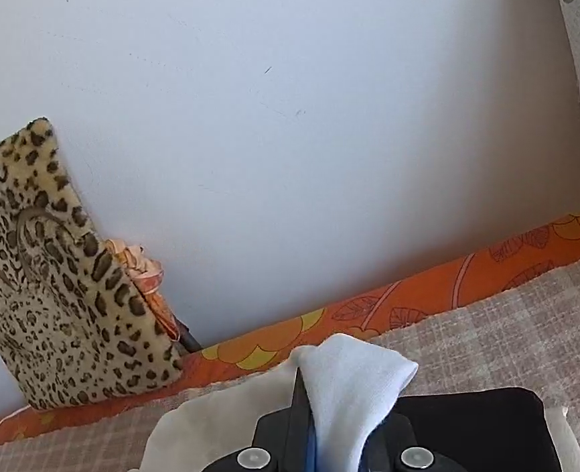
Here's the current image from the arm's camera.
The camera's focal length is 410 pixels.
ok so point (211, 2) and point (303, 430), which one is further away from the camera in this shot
point (211, 2)

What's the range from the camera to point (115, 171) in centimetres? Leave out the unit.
44.7

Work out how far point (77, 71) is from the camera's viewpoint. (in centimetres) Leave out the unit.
38.9

